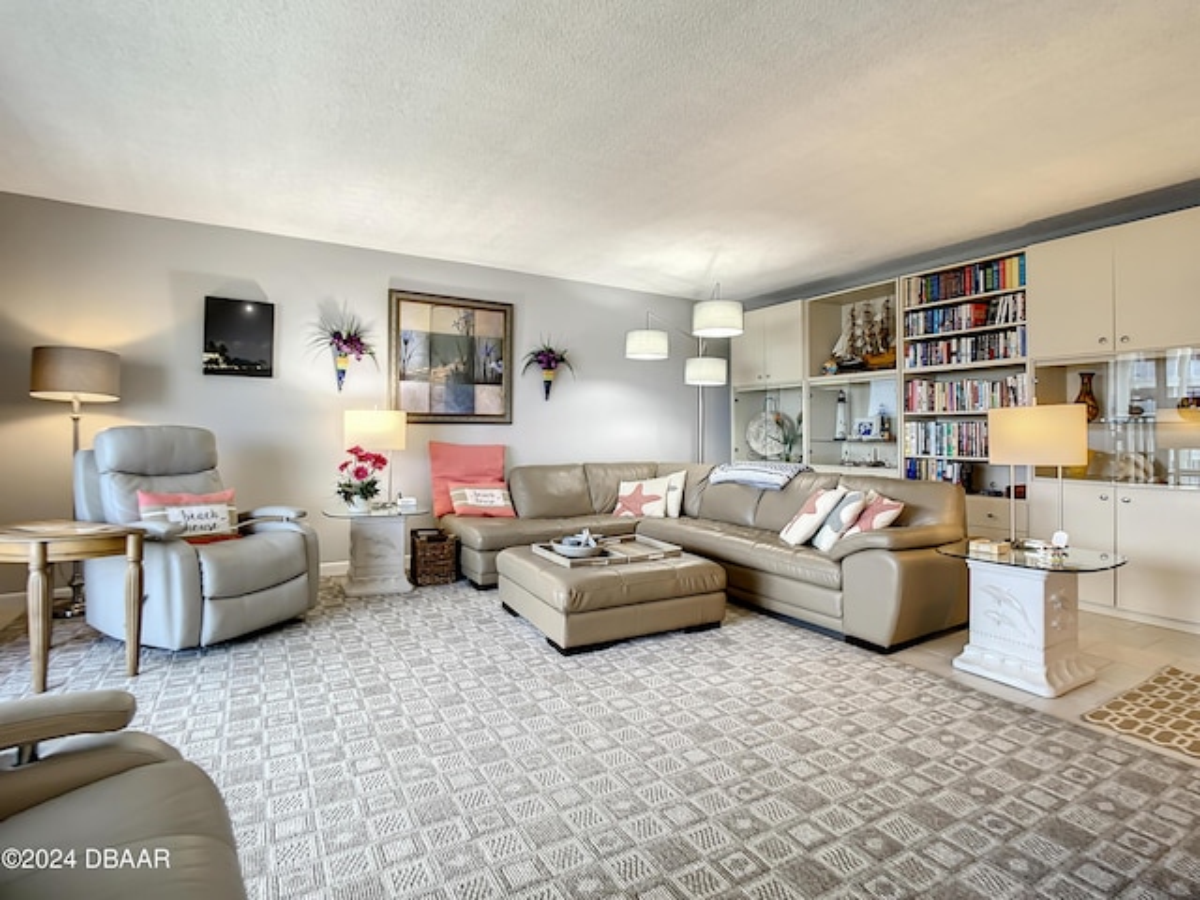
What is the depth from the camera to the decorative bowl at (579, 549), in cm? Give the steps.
Edges: (551, 546), (602, 551)
Physical span across the line of sight ≈ 29.1 cm
Apparent span = √((602 − 551)² + (551 − 546)²) = 51 px
Focal length ≈ 610 px
Distance = focal length × physical span / apparent span = 610 × 29.1 / 51 = 348.1 cm
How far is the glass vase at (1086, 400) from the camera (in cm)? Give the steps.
Edges: (1082, 372), (1090, 422)
Physical span across the line of sight ≈ 33.2 cm
Apparent span = √((1090 − 1082)² + (422 − 372)²) = 51 px
Distance = focal length × physical span / apparent span = 610 × 33.2 / 51 = 397.1 cm
